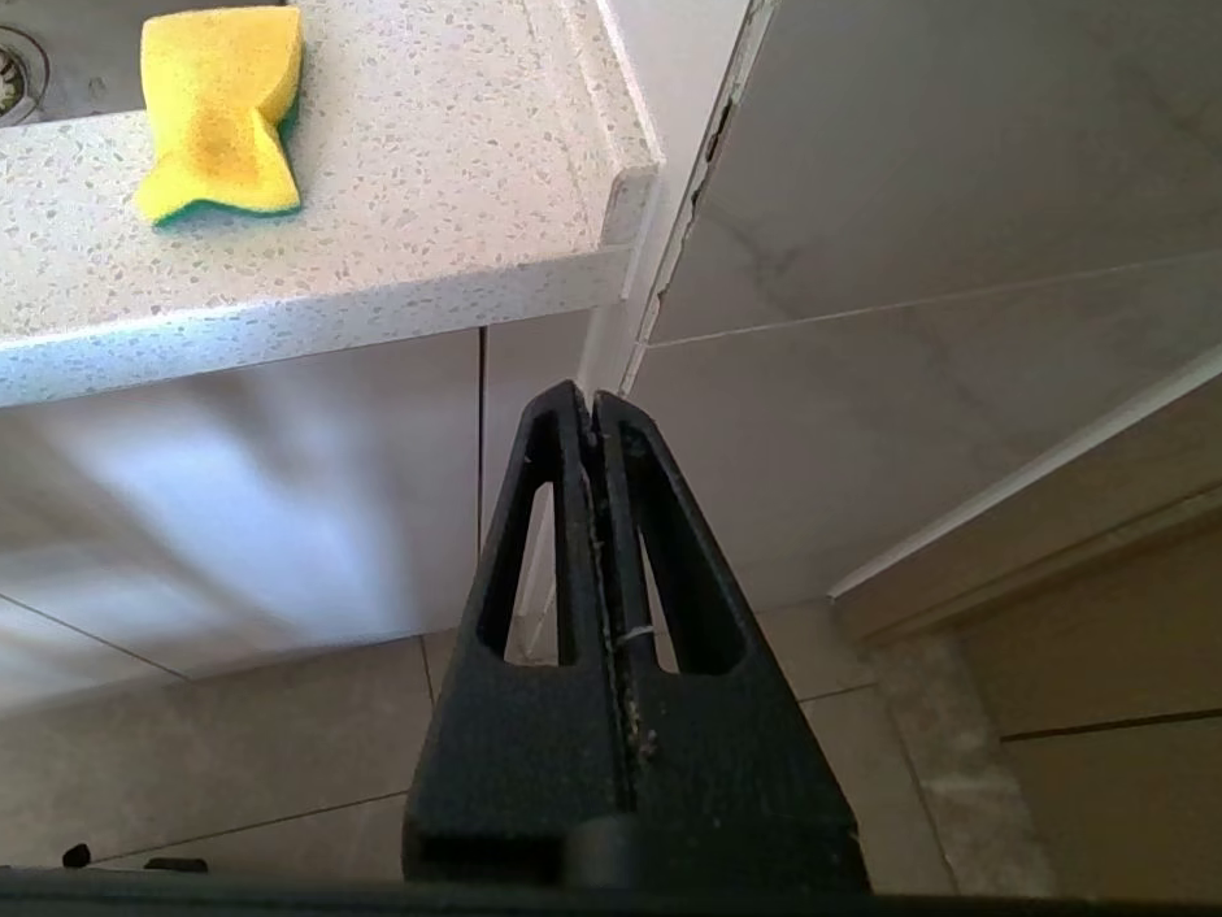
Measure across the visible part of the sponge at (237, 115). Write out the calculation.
Actual span ~ 5.5 cm
Edges: (145, 113), (292, 117)
Span in the image = sqrt((292 - 145)**2 + (117 - 113)**2) = 147 px
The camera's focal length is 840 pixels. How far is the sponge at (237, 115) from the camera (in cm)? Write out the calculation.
Distance from the camera = focal length * actual span / span in the image = 840 * 5.5 / 147 = 31.4 cm
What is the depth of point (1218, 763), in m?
0.78
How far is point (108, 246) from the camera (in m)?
0.32
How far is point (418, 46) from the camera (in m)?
0.36
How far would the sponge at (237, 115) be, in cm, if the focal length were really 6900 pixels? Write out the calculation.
Distance from the camera = focal length * actual span / span in the image = 6900 * 5.5 / 147 = 258.2 cm
